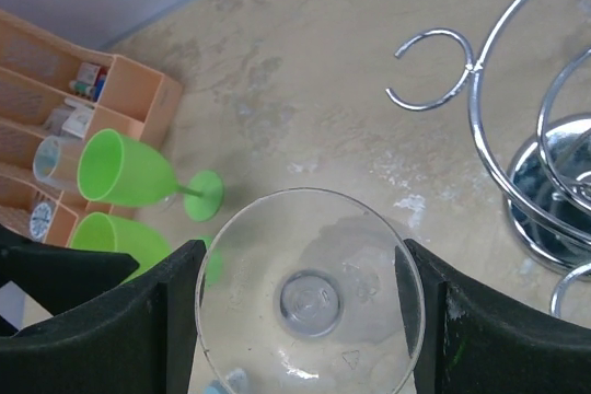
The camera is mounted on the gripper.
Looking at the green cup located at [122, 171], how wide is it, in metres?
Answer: Approximately 0.074 metres.
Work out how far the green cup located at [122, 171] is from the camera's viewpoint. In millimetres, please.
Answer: Approximately 458 millimetres.
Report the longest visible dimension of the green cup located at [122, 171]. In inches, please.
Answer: Approximately 4.3 inches.
